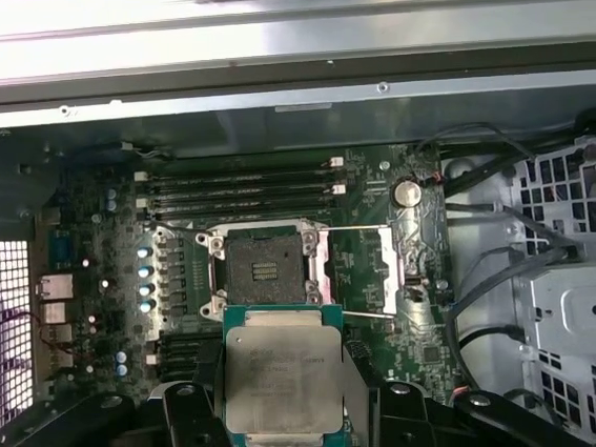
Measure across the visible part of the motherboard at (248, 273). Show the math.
True size ≈ 30.0 cm
Endpoints: (46, 273), (449, 273)
Apparent size = 449 - 46 = 403 px
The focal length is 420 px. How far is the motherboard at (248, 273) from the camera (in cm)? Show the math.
Distance from the camera = focal length · true size / apparent size = 420 · 30.0 / 403 = 31.3 cm
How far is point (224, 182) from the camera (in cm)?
32.5
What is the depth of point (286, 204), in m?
0.323
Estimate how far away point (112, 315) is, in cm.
31.9
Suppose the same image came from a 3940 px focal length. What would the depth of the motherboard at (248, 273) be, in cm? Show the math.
Distance from the camera = focal length · true size / apparent size = 3940 · 30.0 / 403 = 293.3 cm
